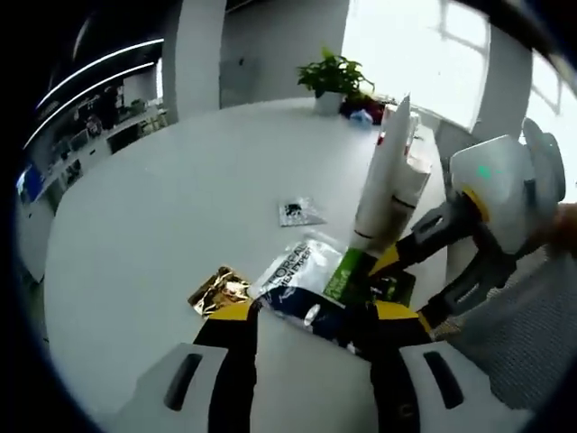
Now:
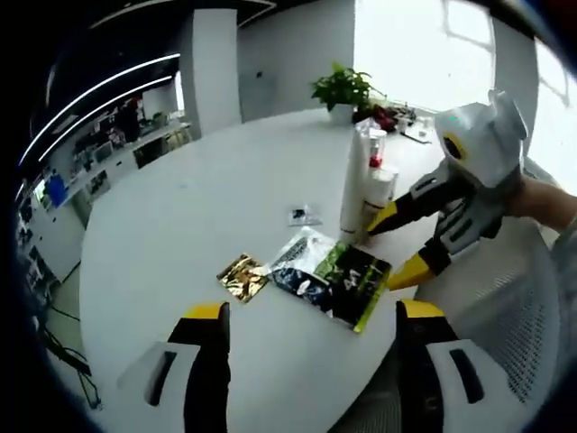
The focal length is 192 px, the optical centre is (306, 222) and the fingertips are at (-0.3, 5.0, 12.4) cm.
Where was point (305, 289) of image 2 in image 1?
[314, 316]
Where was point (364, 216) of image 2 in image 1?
[389, 217]
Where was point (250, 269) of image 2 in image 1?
[233, 289]
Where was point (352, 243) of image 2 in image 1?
[369, 250]
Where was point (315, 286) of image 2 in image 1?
[328, 311]
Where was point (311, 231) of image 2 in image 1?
[314, 233]
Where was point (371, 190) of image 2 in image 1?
[403, 185]
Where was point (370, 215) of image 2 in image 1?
[395, 215]
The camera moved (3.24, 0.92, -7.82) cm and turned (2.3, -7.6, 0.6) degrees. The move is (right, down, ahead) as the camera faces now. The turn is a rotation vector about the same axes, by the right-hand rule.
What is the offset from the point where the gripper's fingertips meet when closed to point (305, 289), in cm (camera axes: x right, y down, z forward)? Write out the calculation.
In image 1: (314, 316)
Lens distortion: too large to triangulate
Estimated depth ≈ 23.9 cm
Right of the camera ≈ -0.2 cm
Down from the camera ≈ 8.7 cm
From the fingertips = (right, down, depth) - fingertips = (-0.2, 8.7, 23.9) - (-0.3, 5.0, 12.4) = (0.1, 3.7, 11.5) cm
Between the fingers? no
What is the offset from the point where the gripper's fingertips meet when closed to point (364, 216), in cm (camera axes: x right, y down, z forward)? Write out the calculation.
In image 1: (389, 217)
Lens distortion: small
Corrected for the turn = (389, 217) rotated by (-2.3, 7.6, -0.6) degrees = (421, 224)
Shift in x = 421 - 364 = 57 px
Pixels from centre = 421 - 306 = 115 px
Depth = (focal length * move right - pixels from centre * move ahead) / shift = (192 * 3.24 - 115 * (-7.82)) / 57 = (622.08 - (-899.3)) / 57 = 1521.38 / 57 = 26.7 cm
Right of the camera ≈ 8.3 cm
Down from the camera ≈ -0.8 cm
From the fingertips = (right, down, depth) - fingertips = (8.3, -0.8, 26.7) - (-0.3, 5.0, 12.4) = (8.6, -5.8, 14.3) cm
Between the fingers? no
